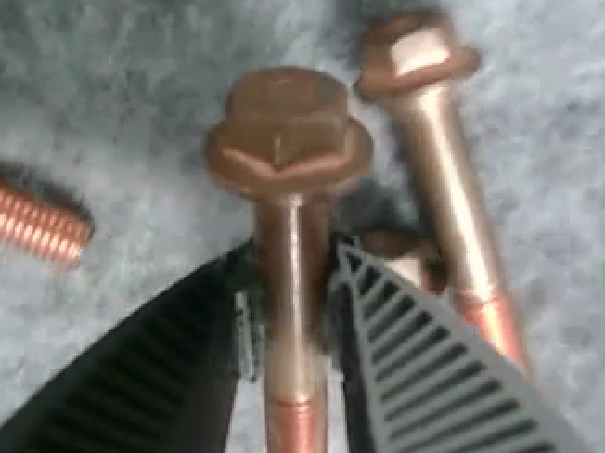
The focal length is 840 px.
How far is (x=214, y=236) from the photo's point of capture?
0.463 ft

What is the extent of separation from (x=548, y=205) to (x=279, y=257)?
55mm

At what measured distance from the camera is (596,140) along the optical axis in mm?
138

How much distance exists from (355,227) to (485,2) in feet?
0.139

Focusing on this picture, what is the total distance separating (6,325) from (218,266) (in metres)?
0.046

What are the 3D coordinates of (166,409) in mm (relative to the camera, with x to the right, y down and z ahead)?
(-16, 21, 98)

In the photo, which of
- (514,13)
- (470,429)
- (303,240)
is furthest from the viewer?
(514,13)

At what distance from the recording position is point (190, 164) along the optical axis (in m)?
0.136

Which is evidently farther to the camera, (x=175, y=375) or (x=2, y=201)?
(x=2, y=201)

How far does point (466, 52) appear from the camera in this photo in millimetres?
124

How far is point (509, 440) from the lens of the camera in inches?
3.39

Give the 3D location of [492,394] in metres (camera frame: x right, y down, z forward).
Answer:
(0.020, 0.018, 0.092)

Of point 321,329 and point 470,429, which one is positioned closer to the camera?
point 470,429

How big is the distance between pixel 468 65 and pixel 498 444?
0.060 metres

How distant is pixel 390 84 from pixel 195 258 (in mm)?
45

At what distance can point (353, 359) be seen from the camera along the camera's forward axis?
103 mm

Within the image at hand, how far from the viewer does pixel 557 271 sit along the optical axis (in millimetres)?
146

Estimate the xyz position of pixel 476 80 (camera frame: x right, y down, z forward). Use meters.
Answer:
(0.028, -0.023, 0.133)

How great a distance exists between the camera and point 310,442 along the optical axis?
0.414ft

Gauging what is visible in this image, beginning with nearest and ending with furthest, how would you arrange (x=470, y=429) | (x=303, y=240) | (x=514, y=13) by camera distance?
(x=470, y=429) < (x=303, y=240) < (x=514, y=13)

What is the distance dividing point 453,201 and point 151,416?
6.1 cm

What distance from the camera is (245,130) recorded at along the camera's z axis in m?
0.101

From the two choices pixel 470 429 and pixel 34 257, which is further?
pixel 34 257
